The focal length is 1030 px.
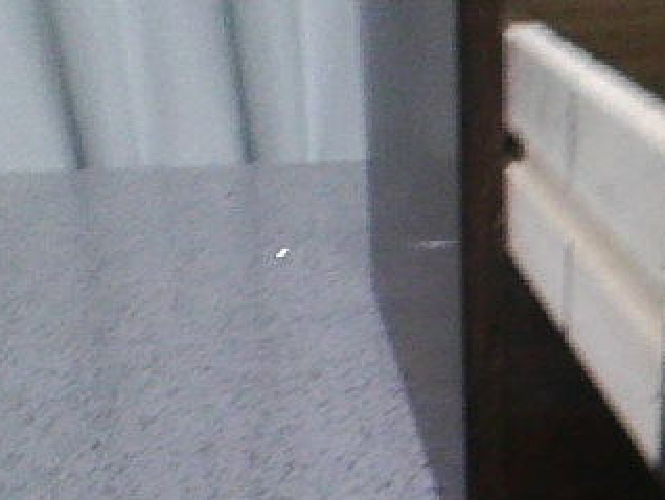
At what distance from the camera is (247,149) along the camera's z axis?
0.786 m

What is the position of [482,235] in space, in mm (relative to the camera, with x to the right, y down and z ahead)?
(40, -4, 276)

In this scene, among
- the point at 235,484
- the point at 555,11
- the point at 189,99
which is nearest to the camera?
the point at 555,11

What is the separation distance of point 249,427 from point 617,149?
0.883 feet

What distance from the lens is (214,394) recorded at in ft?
1.480

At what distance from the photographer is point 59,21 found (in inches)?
29.64

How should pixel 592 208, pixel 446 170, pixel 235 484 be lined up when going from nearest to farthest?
pixel 592 208 → pixel 446 170 → pixel 235 484

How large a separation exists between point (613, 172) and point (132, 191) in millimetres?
569

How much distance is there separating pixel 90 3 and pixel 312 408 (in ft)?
1.378

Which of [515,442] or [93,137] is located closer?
[515,442]

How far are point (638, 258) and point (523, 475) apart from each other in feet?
0.472

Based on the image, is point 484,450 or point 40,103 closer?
point 484,450

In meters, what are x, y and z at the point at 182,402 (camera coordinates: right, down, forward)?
(-0.063, 0.065, 0.445)

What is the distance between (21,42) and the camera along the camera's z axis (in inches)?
29.39

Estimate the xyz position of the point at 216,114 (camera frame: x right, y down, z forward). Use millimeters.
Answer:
(-83, -98, 767)

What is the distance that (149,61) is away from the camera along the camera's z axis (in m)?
0.748

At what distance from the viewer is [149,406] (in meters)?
0.445

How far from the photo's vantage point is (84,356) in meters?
0.493

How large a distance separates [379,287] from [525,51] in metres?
0.274

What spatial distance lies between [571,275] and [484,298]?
62 millimetres

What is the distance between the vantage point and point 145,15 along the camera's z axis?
73.6 cm

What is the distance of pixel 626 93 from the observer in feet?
0.634

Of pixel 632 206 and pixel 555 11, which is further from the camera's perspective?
pixel 555 11
